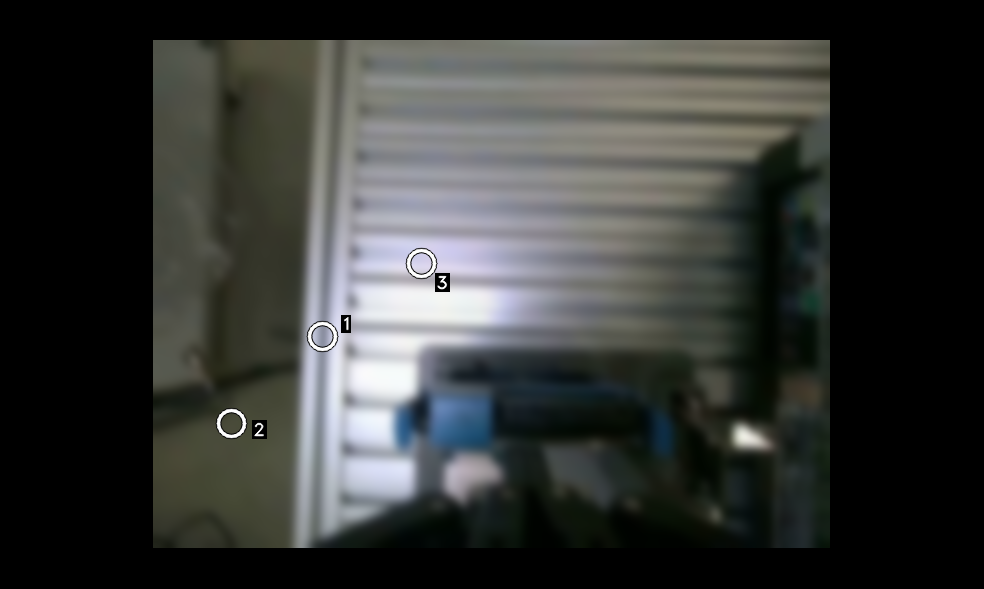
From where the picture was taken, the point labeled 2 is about 117.6 cm away.
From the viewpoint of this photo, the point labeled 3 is 33.9 cm away.
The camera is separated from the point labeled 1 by 34.2 cm.
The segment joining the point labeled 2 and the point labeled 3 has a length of 114.6 cm.
